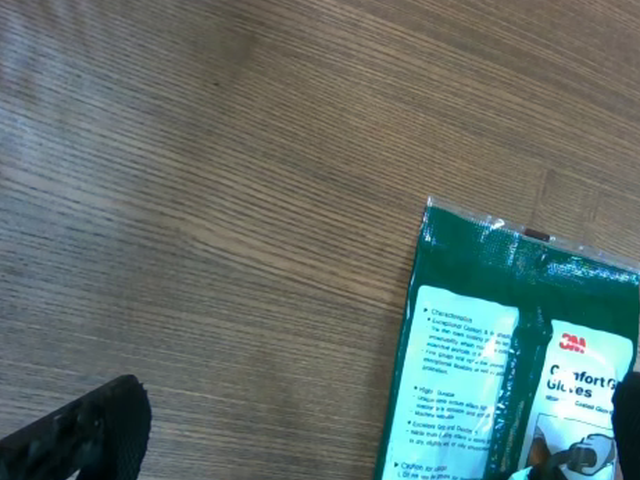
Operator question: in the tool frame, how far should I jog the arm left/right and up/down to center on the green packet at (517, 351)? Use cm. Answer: Move 6.5 centimetres to the right and 7.2 centimetres down.
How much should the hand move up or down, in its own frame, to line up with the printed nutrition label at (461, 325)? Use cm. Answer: Move 5.6 centimetres down.
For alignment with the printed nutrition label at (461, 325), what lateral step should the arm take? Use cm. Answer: Something like 3.7 centimetres to the right.
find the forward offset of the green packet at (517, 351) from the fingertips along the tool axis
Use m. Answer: That'd be 0.102 metres.
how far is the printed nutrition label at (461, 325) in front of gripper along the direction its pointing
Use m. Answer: Estimated 0.102 metres.
